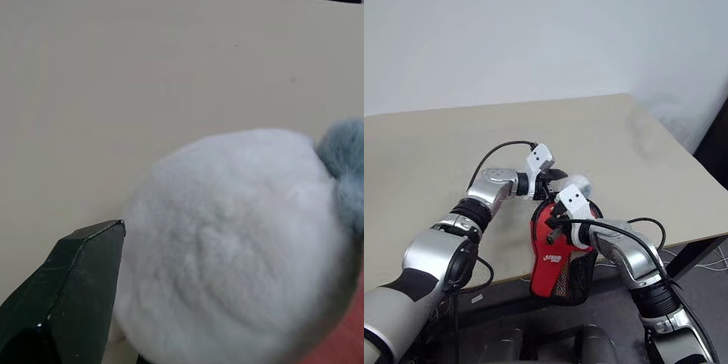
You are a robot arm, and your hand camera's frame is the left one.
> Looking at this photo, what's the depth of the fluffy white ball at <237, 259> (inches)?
about 3.5 in
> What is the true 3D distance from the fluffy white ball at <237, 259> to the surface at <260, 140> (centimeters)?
about 4.0 cm
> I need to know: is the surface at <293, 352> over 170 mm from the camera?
no
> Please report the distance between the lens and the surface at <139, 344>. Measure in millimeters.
about 100 mm
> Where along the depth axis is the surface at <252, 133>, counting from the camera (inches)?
about 4.6 in
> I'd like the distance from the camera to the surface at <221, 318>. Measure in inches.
about 3.4 in
